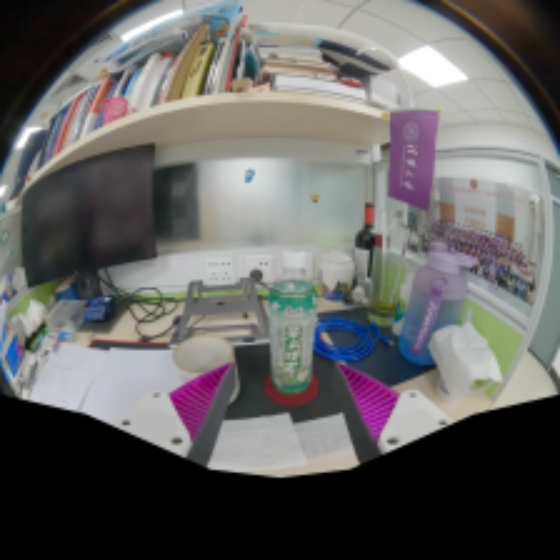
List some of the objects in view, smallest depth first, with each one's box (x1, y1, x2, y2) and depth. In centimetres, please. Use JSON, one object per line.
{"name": "white paper sheet", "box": [208, 412, 308, 472], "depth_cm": 21.8}
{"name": "white paper sheet", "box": [295, 412, 355, 460], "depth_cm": 22.9}
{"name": "purple water bottle", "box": [398, 248, 478, 365], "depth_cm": 26.9}
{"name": "purple pennant flag", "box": [388, 110, 438, 210], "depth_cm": 27.5}
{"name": "white paper sheet", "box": [82, 350, 188, 425], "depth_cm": 28.9}
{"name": "white cup", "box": [172, 335, 240, 402], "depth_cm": 30.3}
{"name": "red round coaster", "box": [265, 375, 318, 405], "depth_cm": 30.9}
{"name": "black desk mat", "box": [318, 308, 432, 388], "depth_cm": 35.8}
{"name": "blue coiled cable", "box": [315, 320, 392, 362], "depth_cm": 44.1}

